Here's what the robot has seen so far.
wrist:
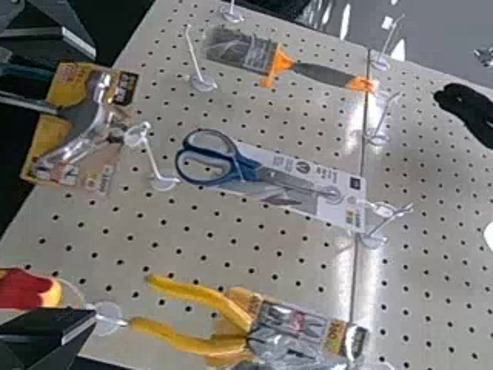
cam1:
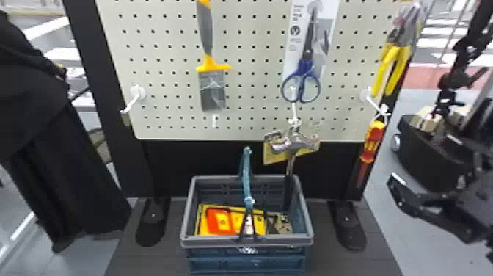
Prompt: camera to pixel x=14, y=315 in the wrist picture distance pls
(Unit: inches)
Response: Approx. 13.4 in.

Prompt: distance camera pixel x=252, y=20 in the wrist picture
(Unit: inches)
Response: Approx. 23.9 in.

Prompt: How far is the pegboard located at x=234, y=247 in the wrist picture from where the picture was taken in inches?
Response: Approx. 16.0 in.

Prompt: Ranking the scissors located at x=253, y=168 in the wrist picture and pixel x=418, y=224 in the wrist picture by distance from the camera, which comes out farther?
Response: Pixel x=418, y=224 in the wrist picture.

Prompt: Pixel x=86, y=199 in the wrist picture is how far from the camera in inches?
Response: Approx. 15.9 in.

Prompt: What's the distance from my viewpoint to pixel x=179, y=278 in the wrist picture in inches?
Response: Approx. 14.9 in.

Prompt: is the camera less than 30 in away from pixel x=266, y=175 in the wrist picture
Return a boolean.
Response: True

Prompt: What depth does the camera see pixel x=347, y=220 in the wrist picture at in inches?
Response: Approx. 13.6 in.

